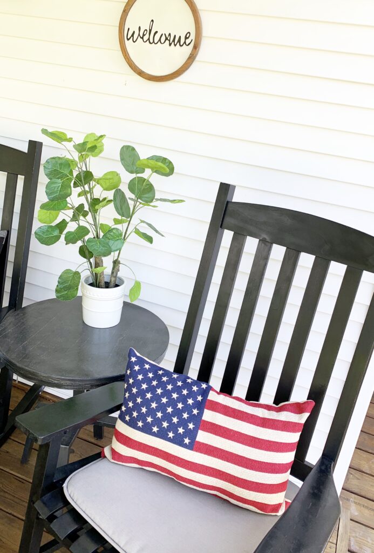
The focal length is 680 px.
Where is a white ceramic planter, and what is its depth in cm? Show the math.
Location: (102, 303)
Edges: (99, 328), (105, 275)
Span in the image = sqrt((105 - 99)^2 + (328 - 275)^2) = 53 px
Physical span: about 17.1 cm
Distance from the camera = focal length * physical span / span in the image = 680 * 17.1 / 53 = 219.4 cm
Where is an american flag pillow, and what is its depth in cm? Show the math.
Location: (208, 436)
Edges: (123, 405), (289, 467)
Span in the image = sqrt((289 - 123)^2 + (467 - 405)^2) = 177 px
Physical span: about 45.7 cm
Distance from the camera = focal length * physical span / span in the image = 680 * 45.7 / 177 = 175.6 cm
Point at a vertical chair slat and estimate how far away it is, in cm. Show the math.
Location: (328, 354)
Edges: (299, 459), (353, 268)
Span in the image = sqrt((353 - 299)^2 + (459 - 268)^2) = 198 px
Physical span: about 53.9 cm
Distance from the camera = focal length * physical span / span in the image = 680 * 53.9 / 198 = 185.1 cm
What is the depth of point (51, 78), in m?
2.51
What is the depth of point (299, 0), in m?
2.11
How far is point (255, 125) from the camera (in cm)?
226.3
